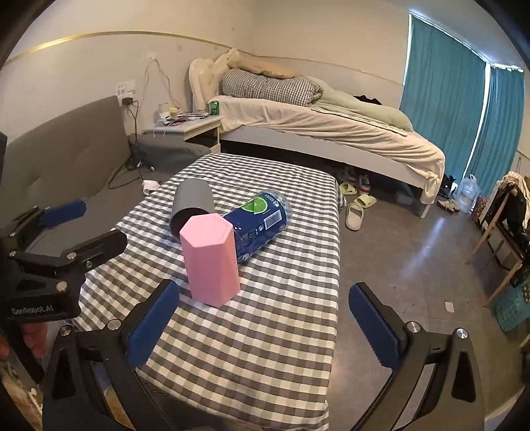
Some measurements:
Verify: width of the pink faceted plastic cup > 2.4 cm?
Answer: yes
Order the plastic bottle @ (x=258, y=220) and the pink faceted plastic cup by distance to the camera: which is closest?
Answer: Comparing how far the plastic bottle @ (x=258, y=220) and the pink faceted plastic cup are from the camera, the nearer is the pink faceted plastic cup.
